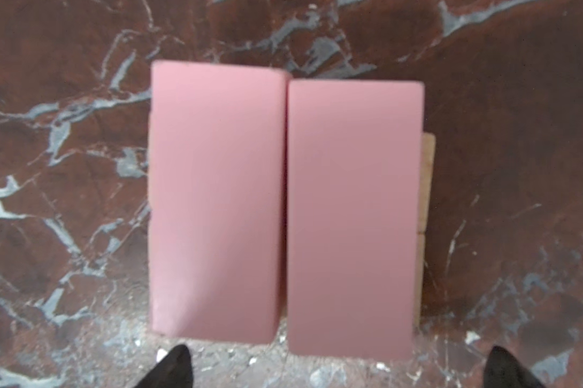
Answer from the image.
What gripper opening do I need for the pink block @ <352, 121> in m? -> 0.029 m
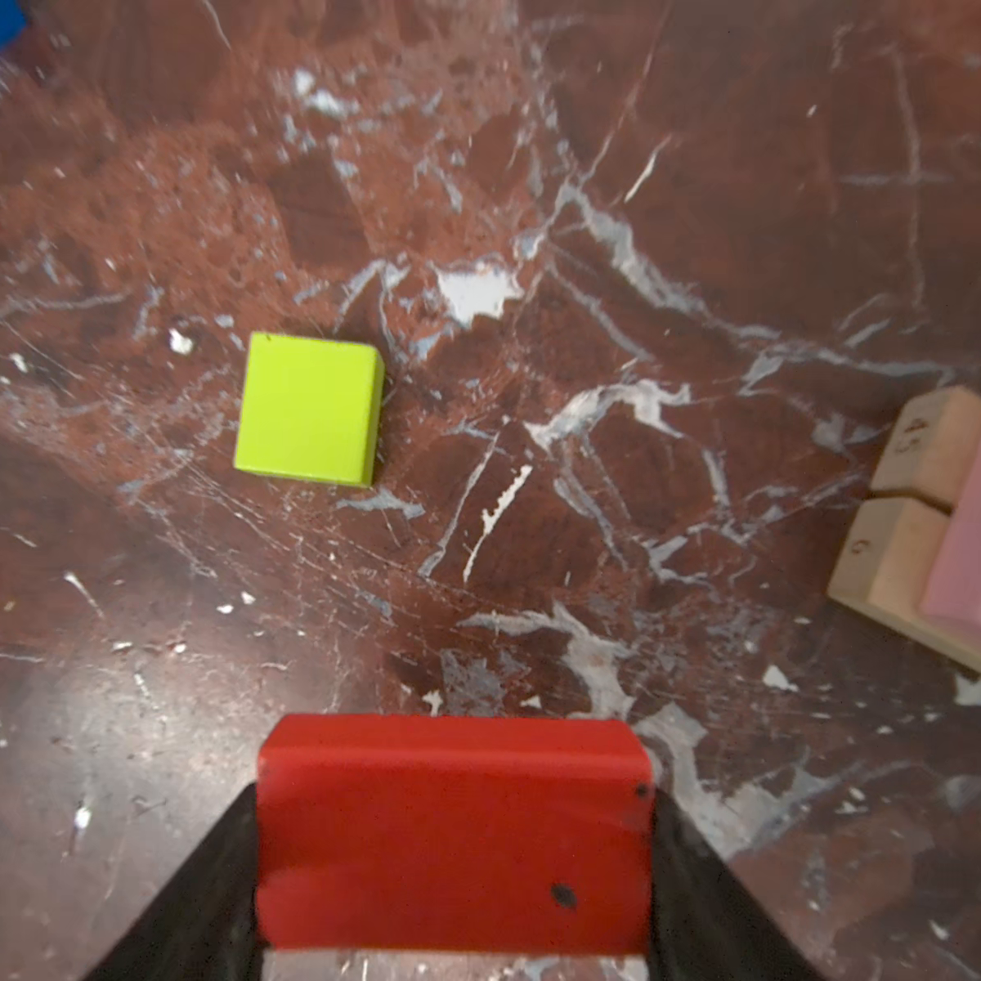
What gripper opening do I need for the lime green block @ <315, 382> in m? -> 0.032 m
